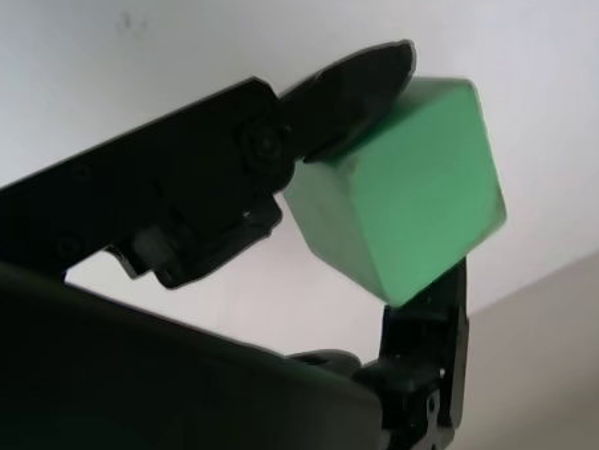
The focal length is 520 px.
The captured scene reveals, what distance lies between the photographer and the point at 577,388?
0.72m

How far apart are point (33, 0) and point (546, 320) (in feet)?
2.23

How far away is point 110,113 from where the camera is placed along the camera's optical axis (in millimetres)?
283

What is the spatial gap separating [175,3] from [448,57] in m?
0.18

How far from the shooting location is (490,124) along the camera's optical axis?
1.320 ft

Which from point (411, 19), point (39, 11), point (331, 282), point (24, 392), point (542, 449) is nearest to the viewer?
point (24, 392)

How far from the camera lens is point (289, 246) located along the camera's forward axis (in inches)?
16.39

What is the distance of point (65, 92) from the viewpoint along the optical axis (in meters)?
0.27

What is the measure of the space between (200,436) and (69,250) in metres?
0.03

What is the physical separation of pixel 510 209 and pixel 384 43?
0.856 feet

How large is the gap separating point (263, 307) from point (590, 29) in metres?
0.34

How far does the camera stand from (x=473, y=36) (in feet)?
1.10

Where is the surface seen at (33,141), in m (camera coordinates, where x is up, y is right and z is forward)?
(0.042, -0.135, 0.278)

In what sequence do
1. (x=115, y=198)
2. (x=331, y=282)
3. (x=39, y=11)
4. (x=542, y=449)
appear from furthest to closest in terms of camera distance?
(x=542, y=449)
(x=331, y=282)
(x=39, y=11)
(x=115, y=198)

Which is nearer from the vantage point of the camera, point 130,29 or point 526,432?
point 130,29

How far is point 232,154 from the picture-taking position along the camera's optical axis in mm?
90

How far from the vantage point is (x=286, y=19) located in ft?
0.93

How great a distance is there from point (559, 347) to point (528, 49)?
0.52 meters

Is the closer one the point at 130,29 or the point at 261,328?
the point at 130,29

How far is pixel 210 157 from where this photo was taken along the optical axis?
0.09 metres

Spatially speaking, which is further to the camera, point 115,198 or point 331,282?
point 331,282

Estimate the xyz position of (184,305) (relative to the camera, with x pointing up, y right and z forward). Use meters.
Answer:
(-0.065, -0.091, 0.421)

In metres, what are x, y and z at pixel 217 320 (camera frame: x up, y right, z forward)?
(-0.082, -0.070, 0.449)
